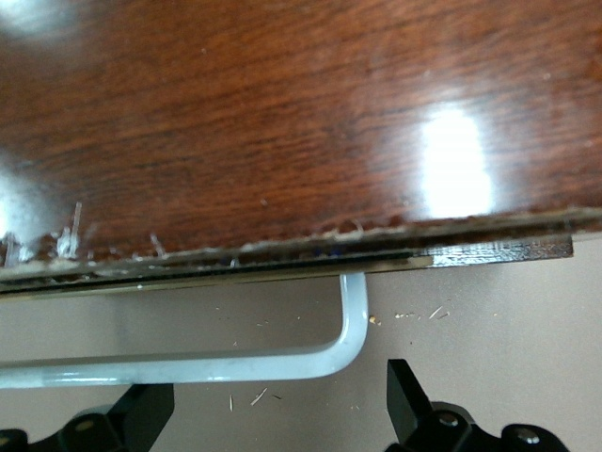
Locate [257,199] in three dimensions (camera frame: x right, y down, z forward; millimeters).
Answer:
(-8, -6, 65)

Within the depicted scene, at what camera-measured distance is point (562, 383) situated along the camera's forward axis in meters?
0.232

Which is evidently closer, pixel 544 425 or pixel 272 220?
pixel 272 220

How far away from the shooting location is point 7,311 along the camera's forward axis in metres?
0.326

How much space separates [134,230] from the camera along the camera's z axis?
0.070 metres

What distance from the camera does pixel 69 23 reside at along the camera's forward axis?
7.8 centimetres

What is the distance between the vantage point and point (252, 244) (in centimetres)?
6.5

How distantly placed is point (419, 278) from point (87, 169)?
22.6 centimetres

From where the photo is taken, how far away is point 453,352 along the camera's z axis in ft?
0.808

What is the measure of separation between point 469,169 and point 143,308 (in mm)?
296

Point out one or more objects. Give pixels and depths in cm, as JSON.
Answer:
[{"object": "white bar handle", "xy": [235, 367], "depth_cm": 12.1}]

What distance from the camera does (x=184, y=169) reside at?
0.069 m

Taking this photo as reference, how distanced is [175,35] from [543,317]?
0.265 m

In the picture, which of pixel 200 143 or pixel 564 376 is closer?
pixel 200 143

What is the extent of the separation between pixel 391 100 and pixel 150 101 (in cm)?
4.7

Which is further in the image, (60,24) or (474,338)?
(474,338)

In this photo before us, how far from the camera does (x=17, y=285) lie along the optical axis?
79mm

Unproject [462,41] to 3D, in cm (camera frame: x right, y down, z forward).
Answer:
(2.7, -3.1, 6.0)
